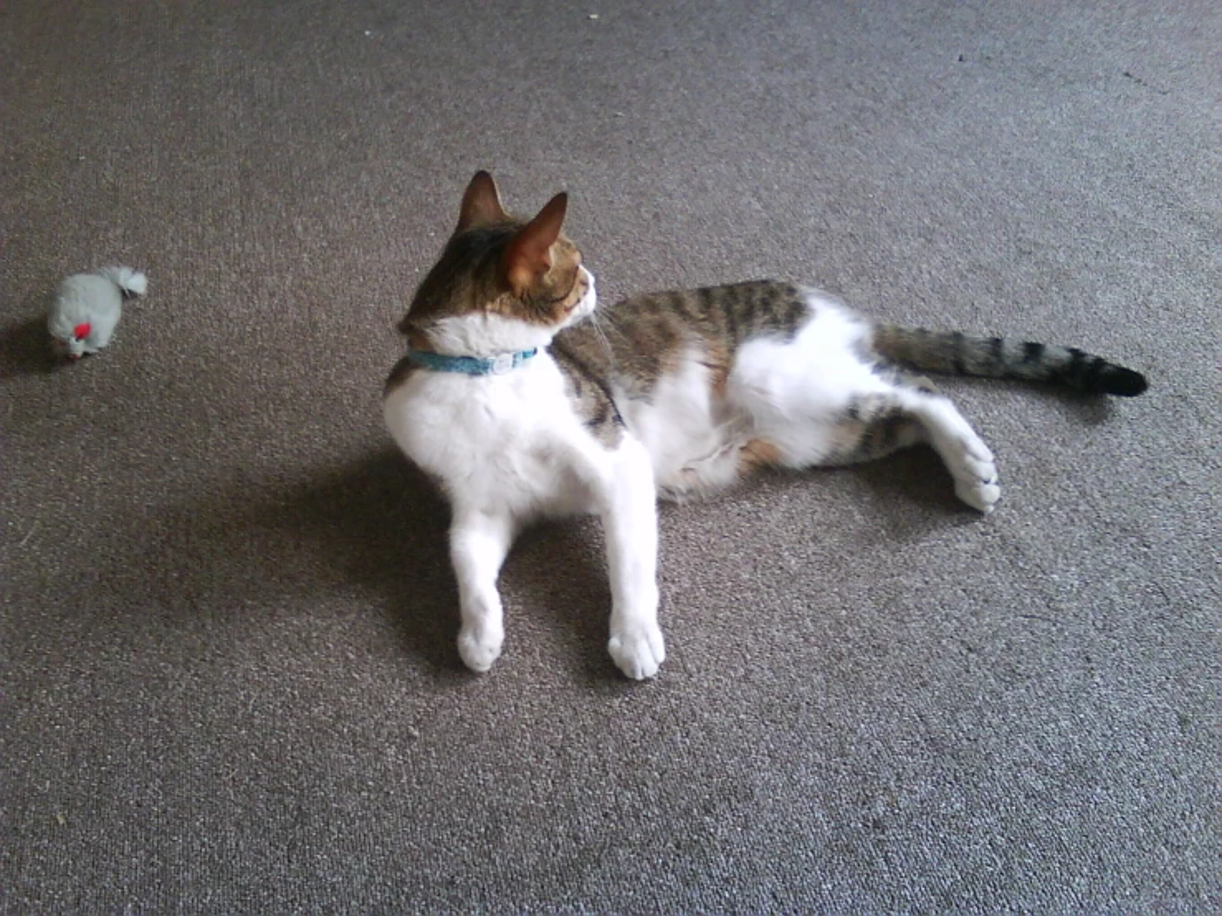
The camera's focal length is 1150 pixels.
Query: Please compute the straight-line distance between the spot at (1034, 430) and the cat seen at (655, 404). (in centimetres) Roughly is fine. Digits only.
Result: 29
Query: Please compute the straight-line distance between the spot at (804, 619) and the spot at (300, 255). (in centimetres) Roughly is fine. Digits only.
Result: 58
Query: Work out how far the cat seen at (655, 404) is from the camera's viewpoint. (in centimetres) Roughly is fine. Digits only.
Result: 87
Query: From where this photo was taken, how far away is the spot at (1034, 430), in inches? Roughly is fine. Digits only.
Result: 35
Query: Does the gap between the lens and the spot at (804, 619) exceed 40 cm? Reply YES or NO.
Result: YES.
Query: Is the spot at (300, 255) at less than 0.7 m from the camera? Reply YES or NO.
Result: NO.
